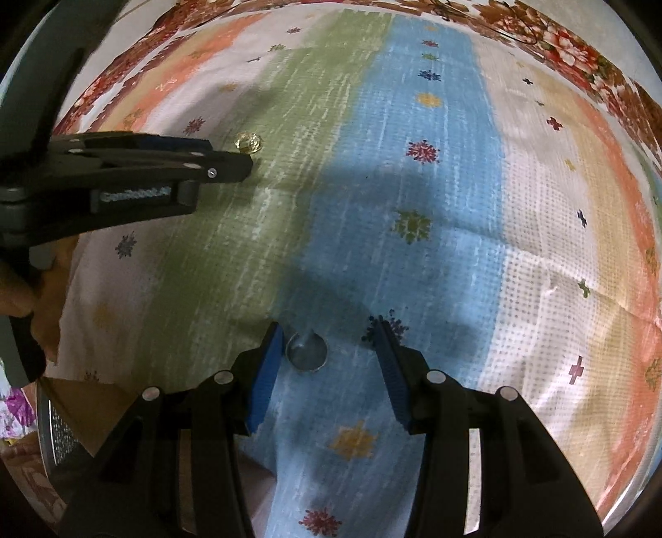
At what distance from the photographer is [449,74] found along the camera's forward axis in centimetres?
18.0

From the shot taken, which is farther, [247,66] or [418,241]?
[247,66]

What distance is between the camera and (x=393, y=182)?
5.59 inches

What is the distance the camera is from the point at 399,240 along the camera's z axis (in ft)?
0.430

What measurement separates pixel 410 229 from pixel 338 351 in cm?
7.4

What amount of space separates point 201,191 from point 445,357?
18.0cm

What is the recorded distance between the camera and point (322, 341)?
12.0 cm

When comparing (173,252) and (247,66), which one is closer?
(173,252)

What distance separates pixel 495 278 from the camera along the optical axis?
0.394 feet

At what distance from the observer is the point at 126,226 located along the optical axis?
15.0 cm

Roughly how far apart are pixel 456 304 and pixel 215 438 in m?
0.120

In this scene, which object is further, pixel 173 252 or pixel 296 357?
pixel 173 252

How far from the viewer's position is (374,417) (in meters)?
0.106

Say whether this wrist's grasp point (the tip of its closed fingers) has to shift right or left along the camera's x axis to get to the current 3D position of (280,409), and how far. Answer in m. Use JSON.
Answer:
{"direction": "left", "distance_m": 0.026}

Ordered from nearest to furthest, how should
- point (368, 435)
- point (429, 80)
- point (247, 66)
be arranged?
point (368, 435) → point (429, 80) → point (247, 66)

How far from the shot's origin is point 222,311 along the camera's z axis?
0.128m

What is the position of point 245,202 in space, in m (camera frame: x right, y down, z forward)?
(-0.052, -0.040, 0.147)

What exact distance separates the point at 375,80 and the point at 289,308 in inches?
7.88

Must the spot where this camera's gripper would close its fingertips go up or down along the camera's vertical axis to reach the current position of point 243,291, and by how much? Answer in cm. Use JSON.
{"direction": "up", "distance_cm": 2.4}

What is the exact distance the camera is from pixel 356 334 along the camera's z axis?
0.120 meters

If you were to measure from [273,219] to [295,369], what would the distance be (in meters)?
0.083

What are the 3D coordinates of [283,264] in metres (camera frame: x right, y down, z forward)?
(-0.025, -0.002, 0.133)

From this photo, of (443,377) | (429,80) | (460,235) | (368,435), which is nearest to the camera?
(443,377)

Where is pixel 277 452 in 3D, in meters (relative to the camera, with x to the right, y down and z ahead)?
(-0.027, 0.095, 0.103)

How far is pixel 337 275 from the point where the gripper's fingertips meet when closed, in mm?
33

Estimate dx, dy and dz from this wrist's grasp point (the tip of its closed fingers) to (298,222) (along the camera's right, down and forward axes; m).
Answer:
(-0.019, -0.062, 0.010)

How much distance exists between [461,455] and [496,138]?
0.203 m
